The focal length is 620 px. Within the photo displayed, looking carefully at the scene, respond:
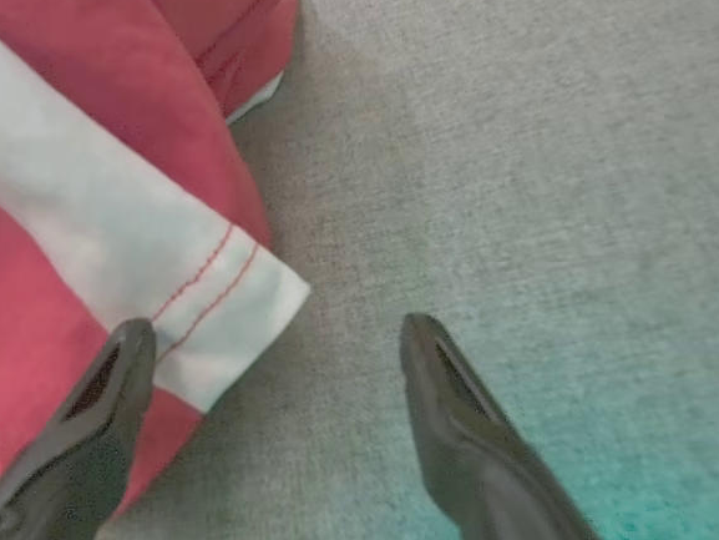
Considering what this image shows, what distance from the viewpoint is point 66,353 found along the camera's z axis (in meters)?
0.104

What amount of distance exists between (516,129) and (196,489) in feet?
0.338

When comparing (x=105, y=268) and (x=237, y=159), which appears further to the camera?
(x=237, y=159)

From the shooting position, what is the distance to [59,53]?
0.104 metres

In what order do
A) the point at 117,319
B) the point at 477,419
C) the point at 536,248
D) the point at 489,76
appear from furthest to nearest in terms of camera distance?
the point at 489,76
the point at 536,248
the point at 117,319
the point at 477,419

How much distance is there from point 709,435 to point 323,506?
6.1 centimetres

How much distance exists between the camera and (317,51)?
0.600 feet

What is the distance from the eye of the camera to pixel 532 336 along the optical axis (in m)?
0.115

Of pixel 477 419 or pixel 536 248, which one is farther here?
pixel 536 248

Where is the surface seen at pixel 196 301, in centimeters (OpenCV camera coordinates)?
(-2.8, 0.5, 10.4)

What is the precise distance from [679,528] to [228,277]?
0.077 m

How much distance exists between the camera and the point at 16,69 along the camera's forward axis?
0.098 meters

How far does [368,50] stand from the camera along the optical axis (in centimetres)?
17.7

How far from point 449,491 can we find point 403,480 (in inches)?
0.87

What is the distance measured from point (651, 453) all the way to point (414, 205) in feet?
0.214

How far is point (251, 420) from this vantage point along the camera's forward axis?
0.116m

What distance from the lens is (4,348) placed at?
0.345 ft

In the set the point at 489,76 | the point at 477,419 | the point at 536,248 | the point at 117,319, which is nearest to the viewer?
the point at 477,419

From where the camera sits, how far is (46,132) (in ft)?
0.318

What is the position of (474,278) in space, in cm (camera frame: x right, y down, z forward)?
(2.2, 0.2, 12.4)

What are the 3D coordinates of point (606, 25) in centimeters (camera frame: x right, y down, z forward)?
(5.9, -5.9, 16.0)

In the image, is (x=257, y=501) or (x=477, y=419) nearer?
(x=477, y=419)

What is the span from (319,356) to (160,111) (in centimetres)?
5.6
